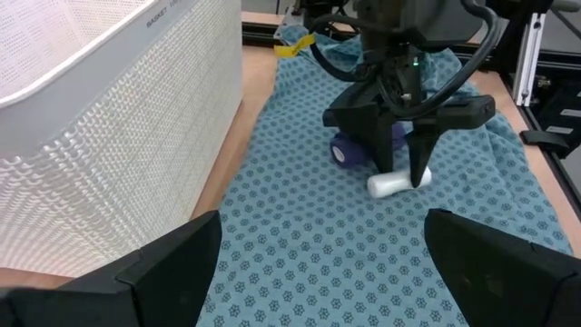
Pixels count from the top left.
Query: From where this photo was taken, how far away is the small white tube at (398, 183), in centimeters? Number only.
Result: 33.6
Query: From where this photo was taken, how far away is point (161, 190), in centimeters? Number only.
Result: 24.0
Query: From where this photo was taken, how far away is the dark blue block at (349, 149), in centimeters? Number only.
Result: 36.5
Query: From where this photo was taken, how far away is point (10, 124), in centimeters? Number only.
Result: 11.9
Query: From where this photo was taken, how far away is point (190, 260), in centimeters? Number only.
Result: 8.1
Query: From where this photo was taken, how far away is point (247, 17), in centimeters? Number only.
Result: 72.5
